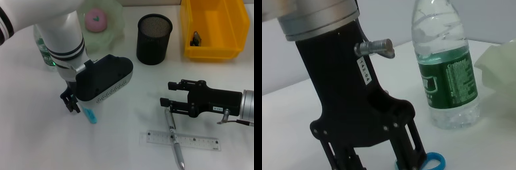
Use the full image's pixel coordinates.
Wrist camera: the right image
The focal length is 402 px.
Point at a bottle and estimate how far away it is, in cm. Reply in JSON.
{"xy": [444, 55], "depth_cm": 42.5}
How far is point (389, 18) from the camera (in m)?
0.891
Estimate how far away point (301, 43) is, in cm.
28.3
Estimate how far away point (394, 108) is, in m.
0.301
